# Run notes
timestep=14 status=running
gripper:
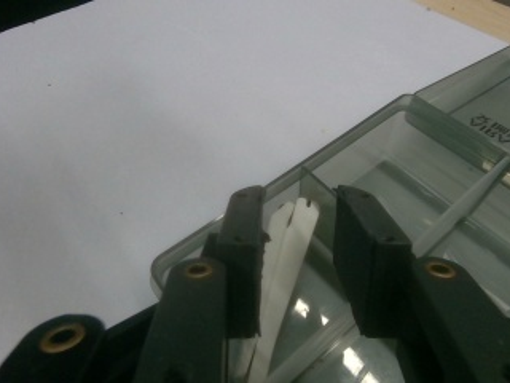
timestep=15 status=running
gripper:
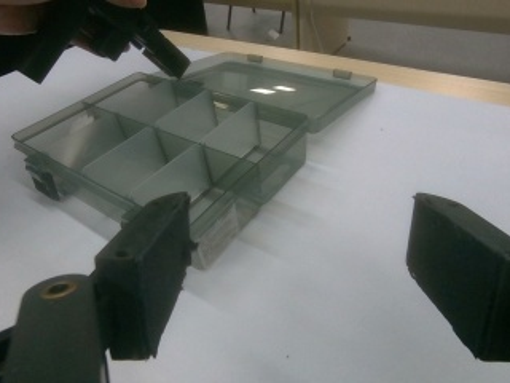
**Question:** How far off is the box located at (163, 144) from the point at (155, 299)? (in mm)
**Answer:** 211

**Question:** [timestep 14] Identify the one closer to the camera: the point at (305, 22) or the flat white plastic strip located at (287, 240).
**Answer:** flat white plastic strip located at (287, 240)

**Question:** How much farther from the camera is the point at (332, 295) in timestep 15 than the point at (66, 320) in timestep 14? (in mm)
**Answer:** 127

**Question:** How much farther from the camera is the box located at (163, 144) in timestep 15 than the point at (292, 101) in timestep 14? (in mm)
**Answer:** 57

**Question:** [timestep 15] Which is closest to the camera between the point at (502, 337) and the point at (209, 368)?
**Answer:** point at (502, 337)

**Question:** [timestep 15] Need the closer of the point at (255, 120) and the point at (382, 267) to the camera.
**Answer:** point at (382, 267)

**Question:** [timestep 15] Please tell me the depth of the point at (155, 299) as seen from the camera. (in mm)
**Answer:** 74

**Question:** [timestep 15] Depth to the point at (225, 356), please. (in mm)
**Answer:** 173

